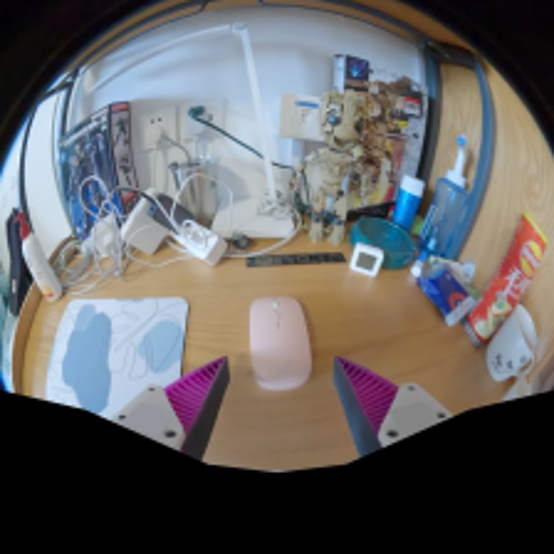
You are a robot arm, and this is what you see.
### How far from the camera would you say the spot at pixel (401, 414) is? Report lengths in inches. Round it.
approximately 3 inches

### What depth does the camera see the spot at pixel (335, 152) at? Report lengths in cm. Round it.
approximately 27 centimeters

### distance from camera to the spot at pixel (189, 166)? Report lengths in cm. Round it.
approximately 32 centimeters

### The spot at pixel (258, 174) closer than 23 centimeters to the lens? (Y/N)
N

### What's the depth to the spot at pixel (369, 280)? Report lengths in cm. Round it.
approximately 31 centimeters

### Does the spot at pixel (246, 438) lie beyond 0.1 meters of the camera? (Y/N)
Y

